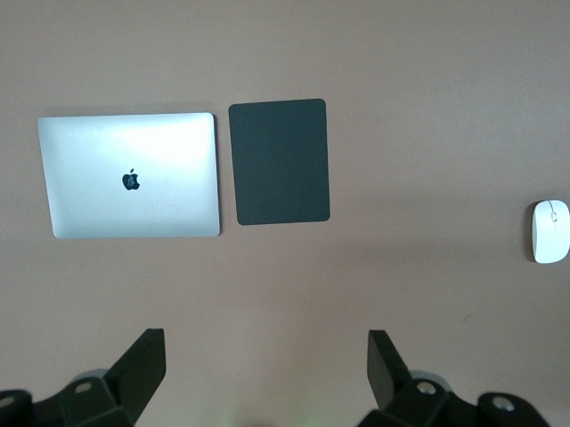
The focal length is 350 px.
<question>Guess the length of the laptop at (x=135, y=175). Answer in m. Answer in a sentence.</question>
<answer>The physical length of the laptop at (x=135, y=175) comes to roughly 0.306 m.</answer>
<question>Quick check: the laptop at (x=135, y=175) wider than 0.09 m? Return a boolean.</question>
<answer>True</answer>
